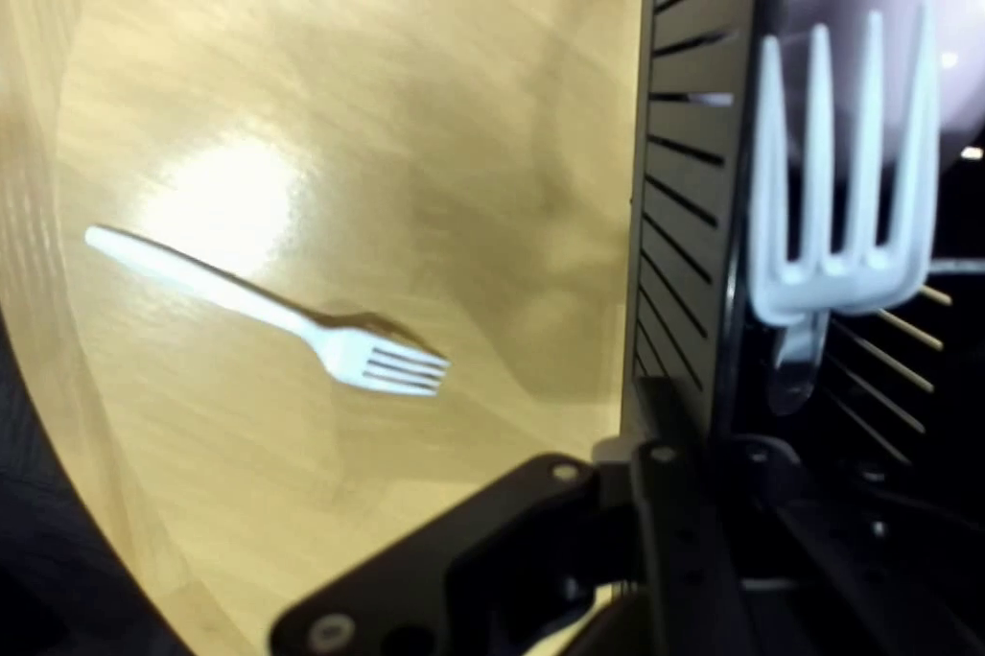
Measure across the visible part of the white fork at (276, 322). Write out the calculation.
Physical span: about 15.1 cm
Edge pixels: (105, 253), (437, 388)
Span in pixels = sqrt((437 - 105)^2 + (388 - 253)^2) = 358 px
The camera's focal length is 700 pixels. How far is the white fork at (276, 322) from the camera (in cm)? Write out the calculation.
Depth = focal length * physical span / span in pixels = 700 * 15.1 / 358 = 29.5 cm
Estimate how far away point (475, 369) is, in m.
0.320
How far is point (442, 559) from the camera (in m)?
0.098
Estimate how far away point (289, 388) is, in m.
0.322
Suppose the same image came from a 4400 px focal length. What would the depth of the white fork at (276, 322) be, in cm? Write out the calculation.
Depth = focal length * physical span / span in pixels = 4400 * 15.1 / 358 = 185.6 cm
